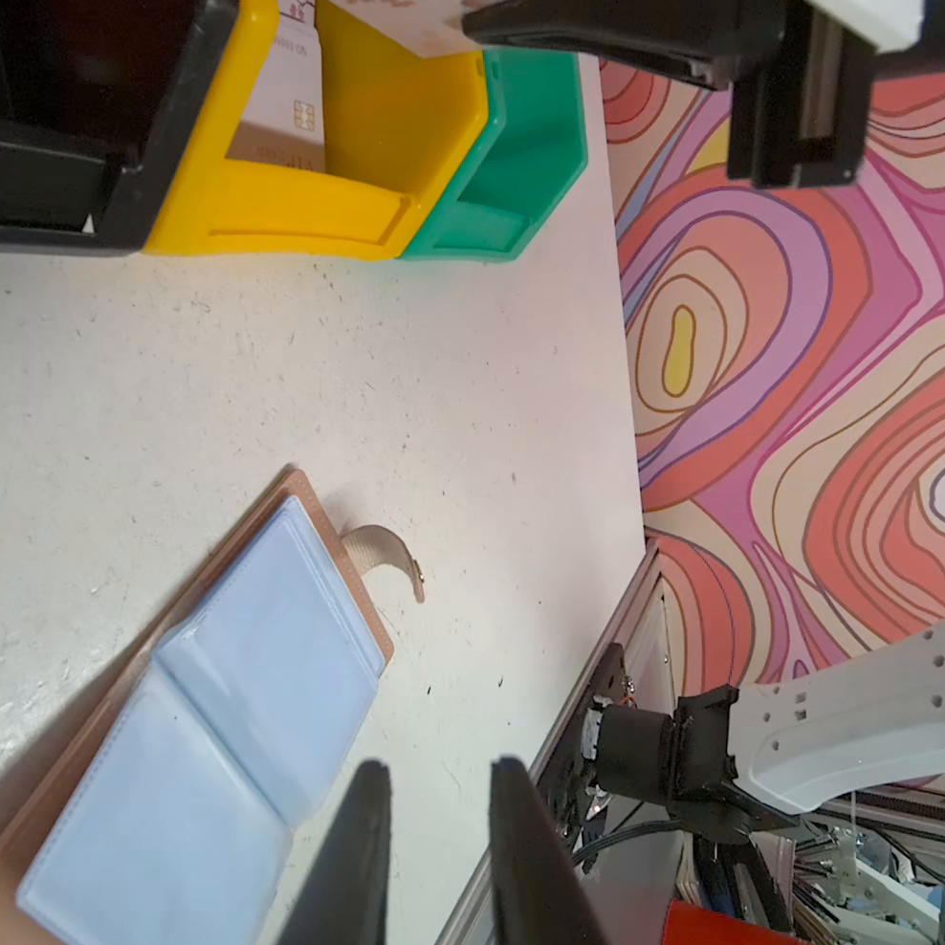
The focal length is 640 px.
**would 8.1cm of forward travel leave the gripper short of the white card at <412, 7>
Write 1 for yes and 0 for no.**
1

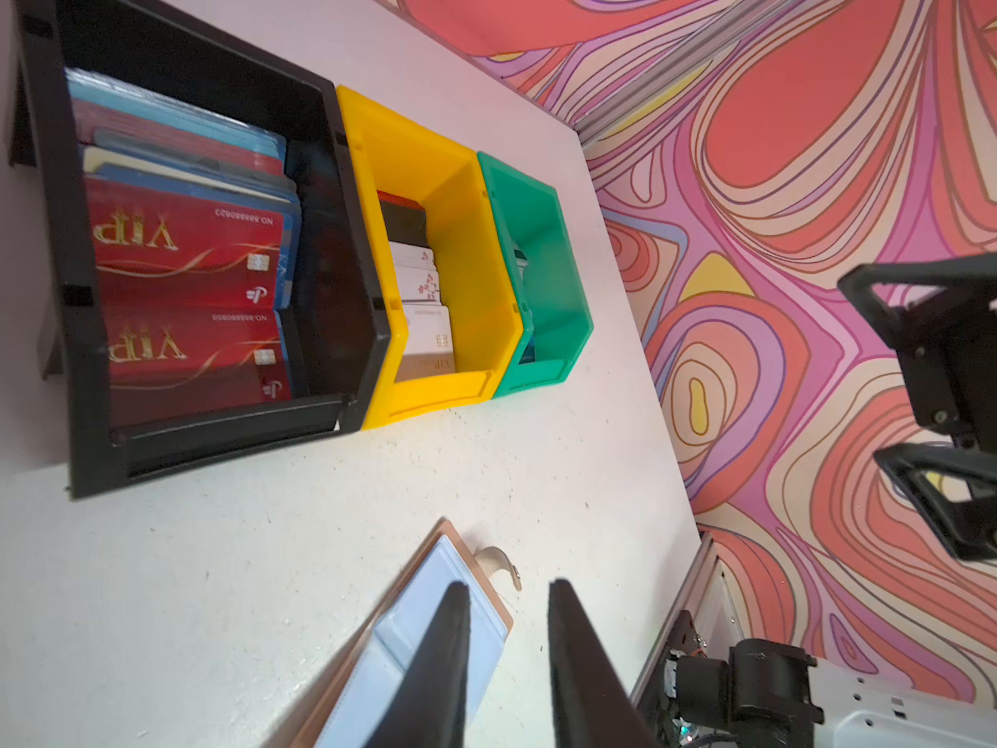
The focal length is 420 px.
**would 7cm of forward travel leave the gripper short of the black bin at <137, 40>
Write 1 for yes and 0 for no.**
1

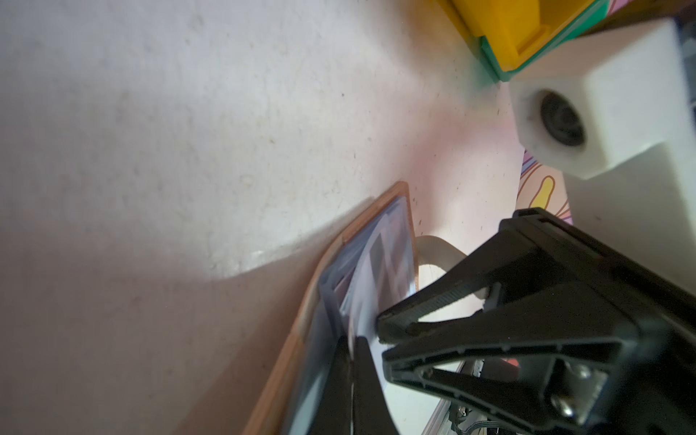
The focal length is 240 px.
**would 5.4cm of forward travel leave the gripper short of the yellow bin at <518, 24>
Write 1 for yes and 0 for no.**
1

